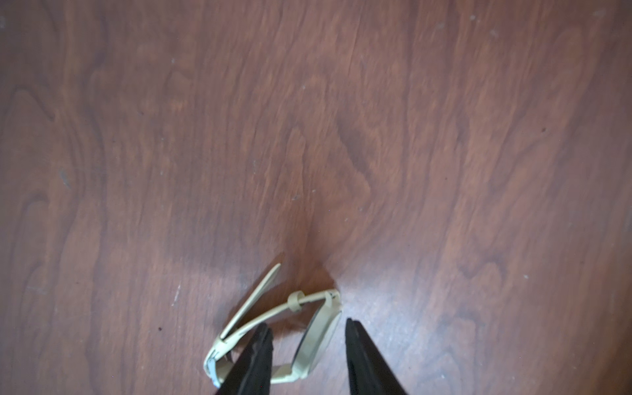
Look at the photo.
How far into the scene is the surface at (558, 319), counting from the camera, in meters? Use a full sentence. The surface at (558, 319) sits 0.127m from the camera.
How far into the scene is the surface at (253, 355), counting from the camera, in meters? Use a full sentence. The surface at (253, 355) sits 0.069m from the camera.
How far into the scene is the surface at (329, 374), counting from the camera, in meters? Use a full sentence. The surface at (329, 374) sits 0.131m from the camera.
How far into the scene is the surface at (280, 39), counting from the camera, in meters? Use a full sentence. The surface at (280, 39) sits 0.108m from the camera.
